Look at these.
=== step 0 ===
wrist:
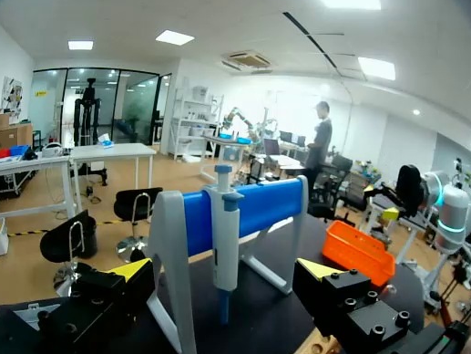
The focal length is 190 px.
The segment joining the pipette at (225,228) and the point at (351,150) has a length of 5.4 m.
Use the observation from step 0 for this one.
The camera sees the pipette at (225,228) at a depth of 0.2 m.
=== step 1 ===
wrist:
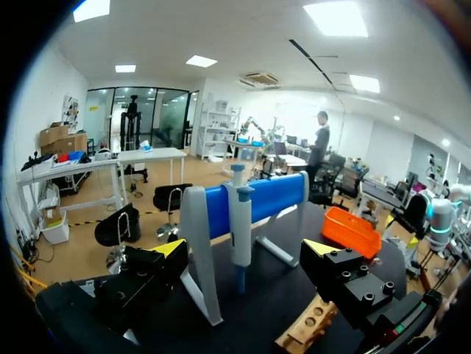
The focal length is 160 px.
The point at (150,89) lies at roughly 3.9 m from the camera.
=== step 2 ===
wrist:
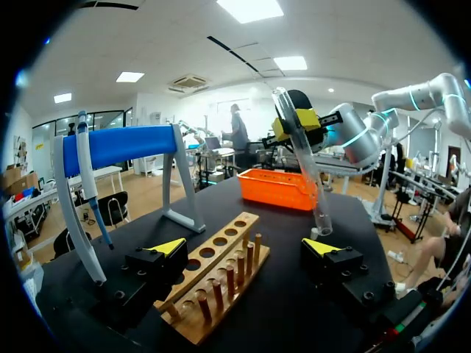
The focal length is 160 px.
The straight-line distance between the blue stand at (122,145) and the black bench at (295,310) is 0.4 m.
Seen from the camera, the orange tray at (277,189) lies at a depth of 0.5 m.
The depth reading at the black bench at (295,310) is 0.2 m.
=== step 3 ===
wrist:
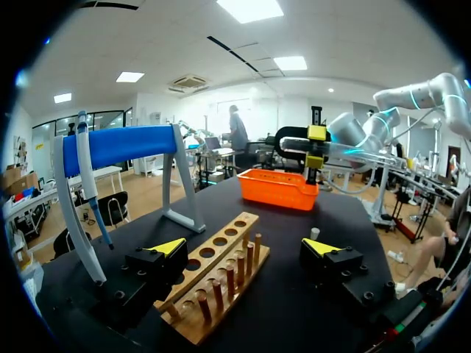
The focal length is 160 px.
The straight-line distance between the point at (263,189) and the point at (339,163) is 1.6 m.
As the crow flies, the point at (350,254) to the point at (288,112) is 5.5 m.
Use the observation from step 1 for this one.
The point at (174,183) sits 2.7 m from the camera.
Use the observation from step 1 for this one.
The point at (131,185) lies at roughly 2.1 m from the camera.
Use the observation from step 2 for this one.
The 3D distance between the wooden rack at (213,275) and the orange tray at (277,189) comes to 0.4 m.
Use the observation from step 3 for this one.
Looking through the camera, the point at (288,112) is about 4.8 m away.
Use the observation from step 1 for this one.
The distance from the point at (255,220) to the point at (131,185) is 2.7 m.
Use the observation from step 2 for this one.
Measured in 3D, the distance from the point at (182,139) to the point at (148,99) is 5.0 m.
